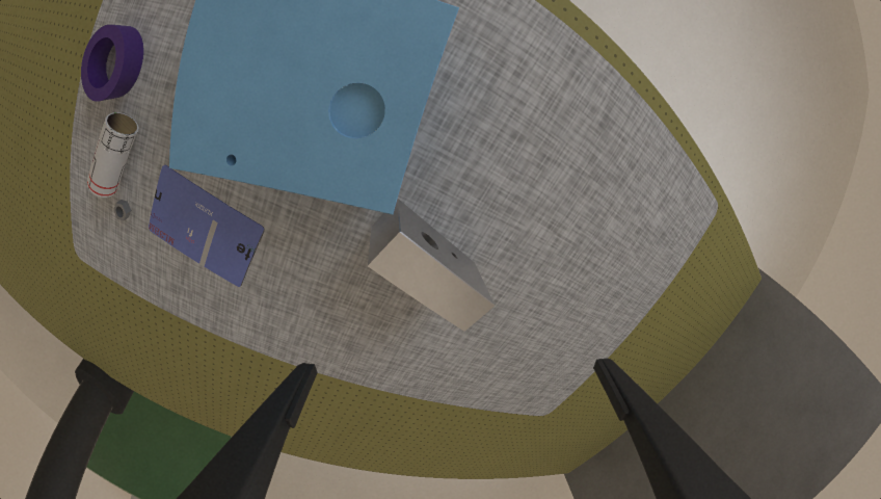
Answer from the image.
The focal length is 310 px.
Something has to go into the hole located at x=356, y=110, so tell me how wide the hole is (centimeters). 2
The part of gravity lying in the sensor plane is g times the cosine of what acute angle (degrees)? 60
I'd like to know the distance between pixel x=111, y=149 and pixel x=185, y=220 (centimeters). 7
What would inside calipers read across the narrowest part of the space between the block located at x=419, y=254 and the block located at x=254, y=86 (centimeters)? 1
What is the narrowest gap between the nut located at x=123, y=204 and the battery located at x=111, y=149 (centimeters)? 1
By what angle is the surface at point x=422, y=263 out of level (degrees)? 0
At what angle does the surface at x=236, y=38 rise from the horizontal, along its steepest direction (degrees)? 0
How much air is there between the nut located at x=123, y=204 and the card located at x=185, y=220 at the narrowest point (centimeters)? 2
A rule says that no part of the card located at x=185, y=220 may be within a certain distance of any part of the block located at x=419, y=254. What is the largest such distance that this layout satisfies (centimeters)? 7
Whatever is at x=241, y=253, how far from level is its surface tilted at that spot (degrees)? 0
